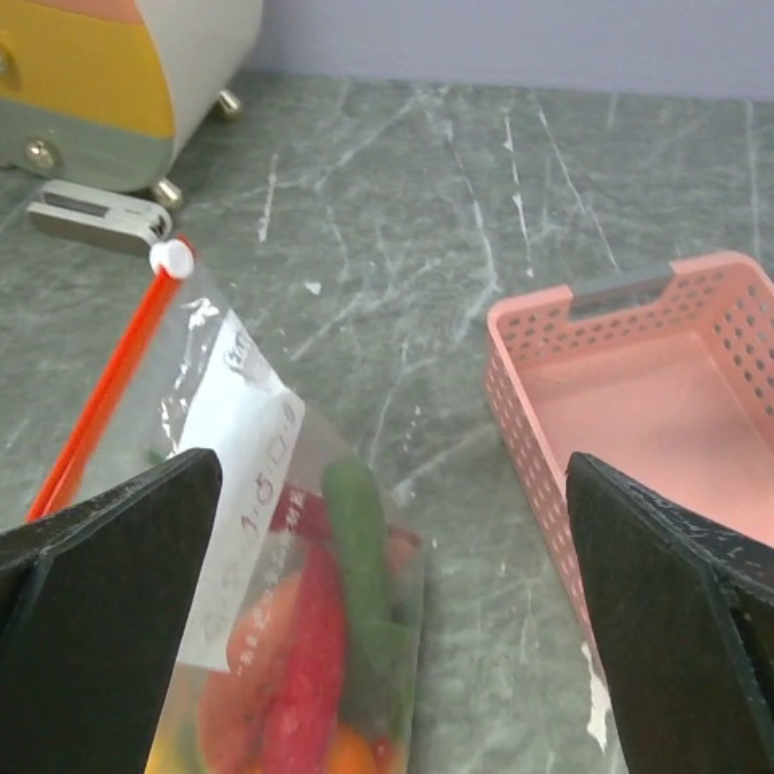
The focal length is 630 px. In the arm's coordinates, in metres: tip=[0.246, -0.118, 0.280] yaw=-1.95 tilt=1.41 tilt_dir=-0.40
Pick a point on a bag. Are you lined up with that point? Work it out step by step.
Bag: at (297, 657)
Going straight down, the gripper lands at: (374, 626)
Error right in the picture: about -0.035 m
Error up in the picture: about -0.018 m
Picture right, in the arm's axes = (cos(yaw), sin(yaw)) = (cos(-1.95), sin(-1.95)) = (-0.370, -0.929)
Picture up, in the arm's axes = (-sin(yaw), cos(yaw)) = (0.929, -0.370)
Move = error right * picture right + error up * picture up = -0.035 * (-0.370, -0.929) + (-0.018) * (0.929, -0.370) = (-0.004, 0.039) m
Goal = tip + move = (0.246, -0.118) + (-0.004, 0.039) = (0.242, -0.079) m
Distance to move = sqrt((-0.004)^2 + 0.039^2) = 0.039 m
Lined up (within 0.02 m)? 0.039 >= 0.02, so no
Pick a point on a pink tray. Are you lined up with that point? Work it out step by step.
Pink tray: at (678, 371)
Going straight down, the gripper lands at: (374, 626)
Error right in the picture: about 0.232 m
Error up in the picture: about 0.207 m
Picture right, in the arm's axes = (cos(yaw), sin(yaw)) = (cos(-1.95), sin(-1.95)) = (-0.370, -0.929)
Picture up, in the arm's axes = (-sin(yaw), cos(yaw)) = (0.929, -0.370)
Move = error right * picture right + error up * picture up = 0.232 * (-0.370, -0.929) + 0.207 * (0.929, -0.370) = (0.106, -0.292) m
Goal = tip + move = (0.246, -0.118) + (0.106, -0.292) = (0.352, -0.410) m
Distance to move = sqrt(0.106^2 + (-0.292)^2) = 0.311 m
Lined up (within 0.02 m)? 0.311 >= 0.02, so no
